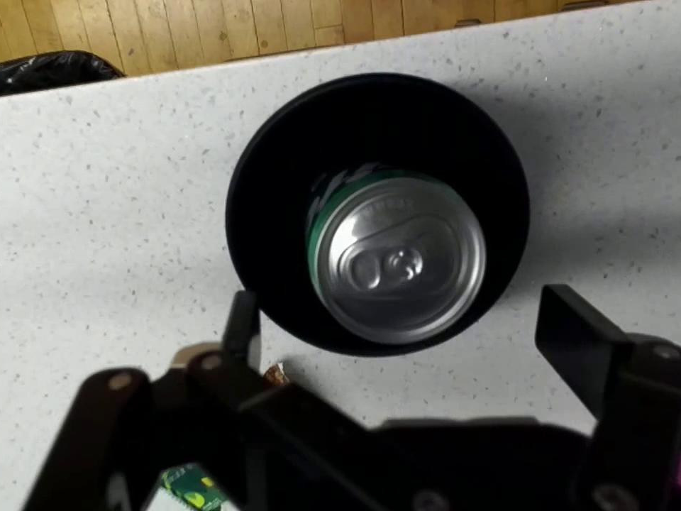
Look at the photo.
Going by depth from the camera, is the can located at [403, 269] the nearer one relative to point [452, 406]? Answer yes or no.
yes
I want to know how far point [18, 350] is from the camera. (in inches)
12.2 inches
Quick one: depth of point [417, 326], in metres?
0.184 metres
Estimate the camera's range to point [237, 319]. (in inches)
5.3 inches
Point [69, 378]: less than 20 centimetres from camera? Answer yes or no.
no
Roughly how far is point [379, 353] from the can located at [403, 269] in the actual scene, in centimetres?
6.6 centimetres
